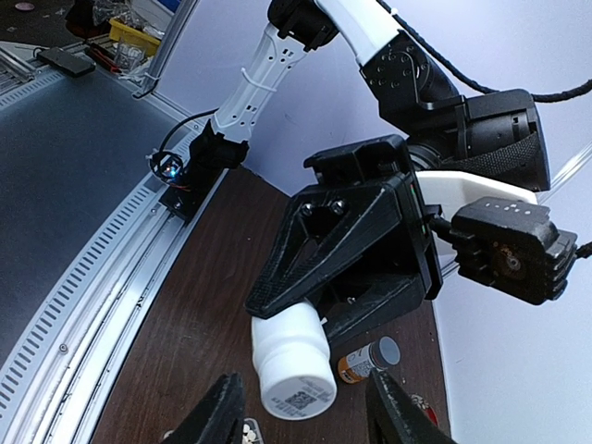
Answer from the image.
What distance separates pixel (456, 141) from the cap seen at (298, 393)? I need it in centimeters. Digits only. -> 19.1
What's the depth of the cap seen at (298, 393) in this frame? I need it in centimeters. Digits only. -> 9.2
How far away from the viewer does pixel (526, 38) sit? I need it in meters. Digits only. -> 0.497
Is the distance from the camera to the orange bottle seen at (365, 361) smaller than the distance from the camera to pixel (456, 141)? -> no
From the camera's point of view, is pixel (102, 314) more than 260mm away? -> yes
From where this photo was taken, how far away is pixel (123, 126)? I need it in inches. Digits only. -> 22.2
